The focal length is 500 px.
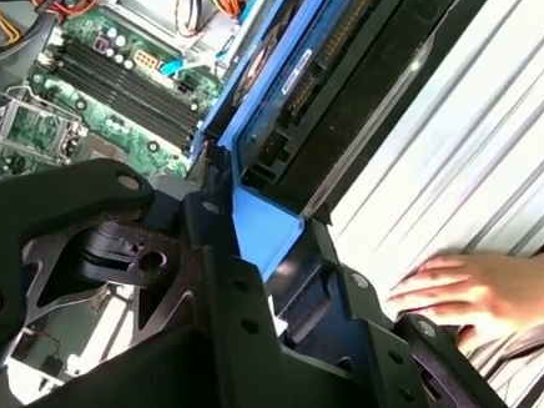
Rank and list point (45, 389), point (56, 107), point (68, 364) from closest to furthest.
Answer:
point (45, 389) < point (68, 364) < point (56, 107)

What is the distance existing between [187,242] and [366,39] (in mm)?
70

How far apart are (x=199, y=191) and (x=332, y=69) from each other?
1.85 inches

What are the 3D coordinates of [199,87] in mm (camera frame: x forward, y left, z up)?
(443, 66, 103)

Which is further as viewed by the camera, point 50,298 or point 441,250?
point 441,250

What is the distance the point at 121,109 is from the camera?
44.3 centimetres

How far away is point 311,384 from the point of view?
0.09 metres

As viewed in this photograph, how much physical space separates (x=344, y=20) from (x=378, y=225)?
402 mm

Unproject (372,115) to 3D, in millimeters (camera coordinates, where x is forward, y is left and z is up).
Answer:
(135, -26, 23)

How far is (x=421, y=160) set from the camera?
0.49 m

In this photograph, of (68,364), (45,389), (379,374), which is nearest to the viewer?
(379,374)

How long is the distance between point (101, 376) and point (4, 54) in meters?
0.44

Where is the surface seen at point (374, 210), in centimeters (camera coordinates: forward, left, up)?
(50.8, -10.2, -0.7)

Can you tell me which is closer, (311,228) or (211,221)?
(211,221)

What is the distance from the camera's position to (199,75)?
1.444ft

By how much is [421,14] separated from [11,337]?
11.6cm

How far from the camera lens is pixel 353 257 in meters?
0.53

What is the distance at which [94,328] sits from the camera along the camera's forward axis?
45.7 centimetres

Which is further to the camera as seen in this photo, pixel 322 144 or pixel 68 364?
pixel 68 364

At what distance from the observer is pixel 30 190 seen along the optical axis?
87mm

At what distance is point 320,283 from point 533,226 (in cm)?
46.1

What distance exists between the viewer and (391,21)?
127 millimetres

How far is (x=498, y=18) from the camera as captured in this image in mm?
448
